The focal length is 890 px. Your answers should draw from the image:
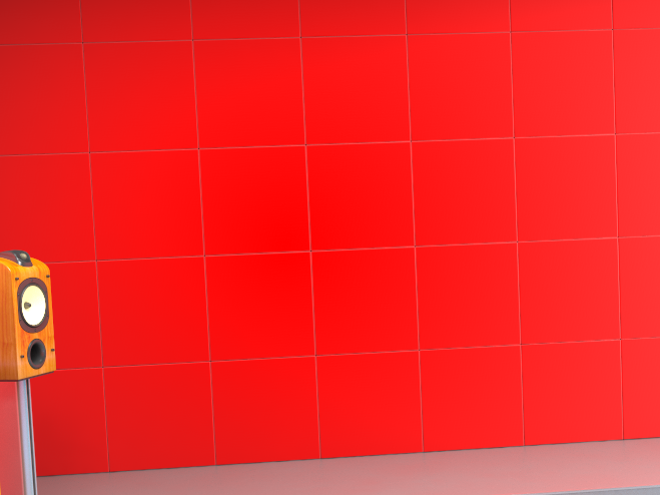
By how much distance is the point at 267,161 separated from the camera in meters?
4.22

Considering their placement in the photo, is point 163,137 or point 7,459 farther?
point 163,137

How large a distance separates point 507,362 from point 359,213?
3.34 feet

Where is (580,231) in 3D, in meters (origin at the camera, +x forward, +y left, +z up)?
(4.29, -1.22, 0.08)

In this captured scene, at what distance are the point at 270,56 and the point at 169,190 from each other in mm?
785

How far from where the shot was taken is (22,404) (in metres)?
2.94

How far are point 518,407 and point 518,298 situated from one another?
1.76 feet

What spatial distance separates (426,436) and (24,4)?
9.00ft

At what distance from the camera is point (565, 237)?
4288 millimetres

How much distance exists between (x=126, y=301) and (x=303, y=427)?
1.03m

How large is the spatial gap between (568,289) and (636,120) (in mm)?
880

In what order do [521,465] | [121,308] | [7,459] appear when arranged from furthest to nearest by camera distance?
[121,308]
[521,465]
[7,459]

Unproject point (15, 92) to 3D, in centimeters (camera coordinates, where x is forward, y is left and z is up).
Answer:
(416, 144, 70)

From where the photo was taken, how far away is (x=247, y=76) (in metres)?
4.21

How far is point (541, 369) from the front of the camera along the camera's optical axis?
4282 millimetres

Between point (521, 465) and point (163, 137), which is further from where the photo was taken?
point (163, 137)

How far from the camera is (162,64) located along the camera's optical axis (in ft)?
13.8

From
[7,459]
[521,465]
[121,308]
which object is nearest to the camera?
[7,459]

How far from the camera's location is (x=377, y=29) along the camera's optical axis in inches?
167

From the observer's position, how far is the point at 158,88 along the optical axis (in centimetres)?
419

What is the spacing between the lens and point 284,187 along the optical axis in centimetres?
422

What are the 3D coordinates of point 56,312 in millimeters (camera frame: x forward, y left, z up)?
(4171, 1272, -303)
